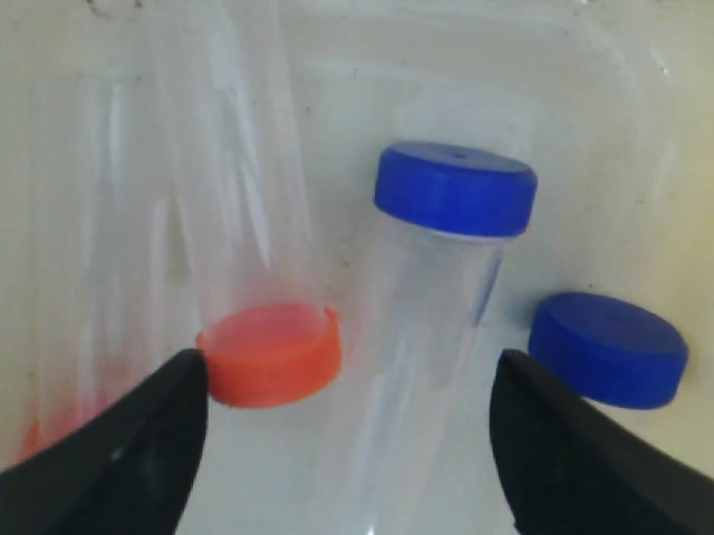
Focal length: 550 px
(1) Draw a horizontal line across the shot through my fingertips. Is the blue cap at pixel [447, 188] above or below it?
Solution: above
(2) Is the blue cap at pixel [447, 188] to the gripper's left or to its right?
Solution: right
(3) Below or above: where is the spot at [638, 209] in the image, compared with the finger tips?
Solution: above
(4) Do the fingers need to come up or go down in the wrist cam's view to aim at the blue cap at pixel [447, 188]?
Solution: up
